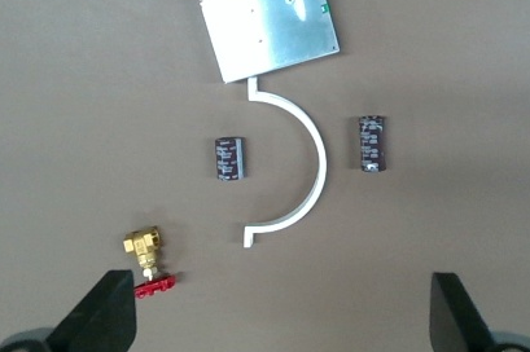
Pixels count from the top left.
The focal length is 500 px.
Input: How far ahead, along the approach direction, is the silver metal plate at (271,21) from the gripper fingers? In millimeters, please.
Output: 385 mm.
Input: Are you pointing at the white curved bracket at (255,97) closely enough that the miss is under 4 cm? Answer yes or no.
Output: No.
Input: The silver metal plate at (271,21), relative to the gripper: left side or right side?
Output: Left.
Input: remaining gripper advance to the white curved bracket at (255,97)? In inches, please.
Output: 15.8 in.
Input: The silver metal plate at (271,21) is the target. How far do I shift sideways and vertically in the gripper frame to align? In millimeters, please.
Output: Left by 36 mm, then up by 124 mm.
